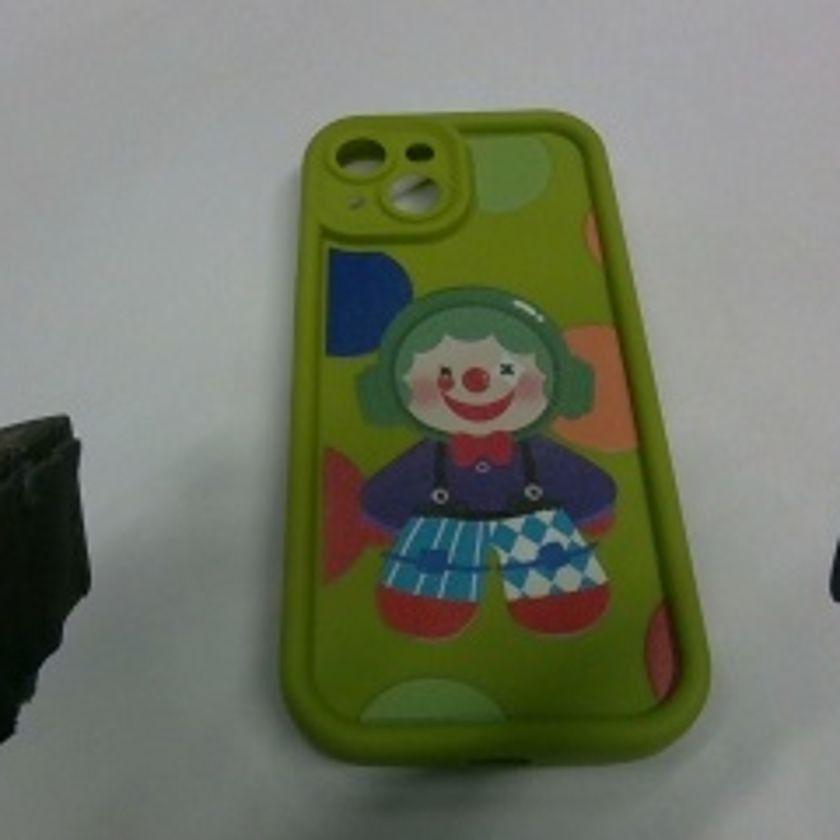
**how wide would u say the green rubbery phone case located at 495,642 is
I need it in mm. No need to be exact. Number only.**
74

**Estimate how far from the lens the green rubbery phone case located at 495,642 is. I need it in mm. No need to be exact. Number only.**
135

